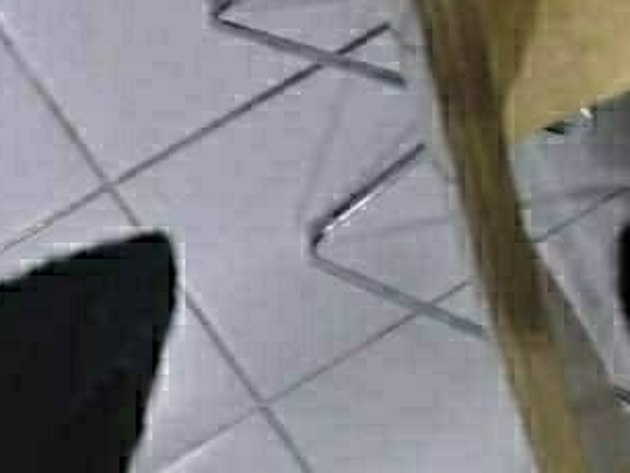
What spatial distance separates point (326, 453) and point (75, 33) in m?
0.457

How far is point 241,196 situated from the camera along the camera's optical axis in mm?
1081

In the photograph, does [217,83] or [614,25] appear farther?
[217,83]

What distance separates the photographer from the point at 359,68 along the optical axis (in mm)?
1034

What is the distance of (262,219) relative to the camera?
1.096 metres

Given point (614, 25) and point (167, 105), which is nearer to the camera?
point (614, 25)

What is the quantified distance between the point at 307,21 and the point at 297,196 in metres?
0.146

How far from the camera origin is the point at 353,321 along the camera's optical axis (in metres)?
1.160

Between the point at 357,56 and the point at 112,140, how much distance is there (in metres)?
0.197

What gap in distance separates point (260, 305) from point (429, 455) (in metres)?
0.245

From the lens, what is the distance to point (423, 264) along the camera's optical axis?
1.154 m

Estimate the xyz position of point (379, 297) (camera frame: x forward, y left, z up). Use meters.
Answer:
(1.157, -0.055, -0.052)

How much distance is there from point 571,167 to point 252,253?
0.928 ft

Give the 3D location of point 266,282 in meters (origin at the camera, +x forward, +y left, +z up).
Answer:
(1.126, 0.040, -0.038)

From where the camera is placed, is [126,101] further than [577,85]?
Yes

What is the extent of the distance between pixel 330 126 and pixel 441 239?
15.4cm

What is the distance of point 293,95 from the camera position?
3.445 ft

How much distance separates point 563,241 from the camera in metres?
1.186

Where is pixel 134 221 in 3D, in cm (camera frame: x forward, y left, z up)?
(108.4, 14.1, 1.2)

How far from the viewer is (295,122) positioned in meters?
1.062

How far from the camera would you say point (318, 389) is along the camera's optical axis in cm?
118.7
